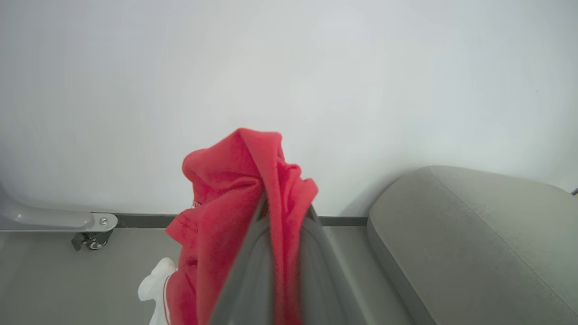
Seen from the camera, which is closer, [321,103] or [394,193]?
[321,103]

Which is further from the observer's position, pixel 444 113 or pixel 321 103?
pixel 444 113

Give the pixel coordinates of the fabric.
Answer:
[226, 194]

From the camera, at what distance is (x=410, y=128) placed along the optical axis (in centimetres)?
55.9

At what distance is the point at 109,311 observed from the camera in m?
0.385

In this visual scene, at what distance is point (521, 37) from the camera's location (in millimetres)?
463

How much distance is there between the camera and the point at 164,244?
521 mm

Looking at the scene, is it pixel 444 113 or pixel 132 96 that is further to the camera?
pixel 444 113

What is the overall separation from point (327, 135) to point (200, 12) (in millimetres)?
334

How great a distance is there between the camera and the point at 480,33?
1.432 feet

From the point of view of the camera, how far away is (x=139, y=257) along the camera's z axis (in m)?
0.477

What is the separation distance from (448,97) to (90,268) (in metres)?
0.882

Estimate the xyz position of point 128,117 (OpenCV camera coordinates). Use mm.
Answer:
(-279, -68, 372)

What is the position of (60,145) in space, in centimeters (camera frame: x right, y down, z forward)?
(-40.3, -2.0, 36.6)

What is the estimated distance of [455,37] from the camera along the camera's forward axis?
16.90 inches

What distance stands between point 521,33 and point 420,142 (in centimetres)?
32.1

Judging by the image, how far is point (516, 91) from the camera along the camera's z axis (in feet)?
1.850

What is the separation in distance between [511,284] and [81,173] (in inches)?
32.25
